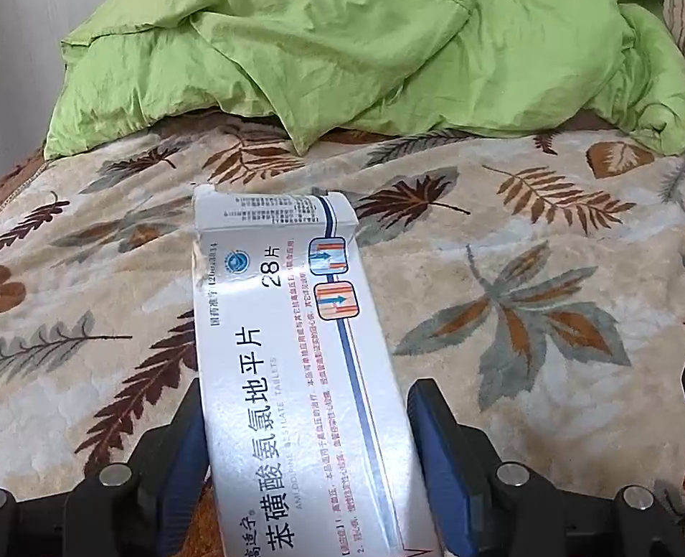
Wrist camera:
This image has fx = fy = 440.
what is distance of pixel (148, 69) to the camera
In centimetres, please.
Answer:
52.6cm.
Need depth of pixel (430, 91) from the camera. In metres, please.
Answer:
That's 0.568m.
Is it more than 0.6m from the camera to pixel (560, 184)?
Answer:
No.
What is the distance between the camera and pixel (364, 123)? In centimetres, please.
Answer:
The depth is 55.4cm.
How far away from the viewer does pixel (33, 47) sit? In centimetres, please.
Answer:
Close to 72.3cm.
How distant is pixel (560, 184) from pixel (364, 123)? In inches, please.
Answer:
10.3in
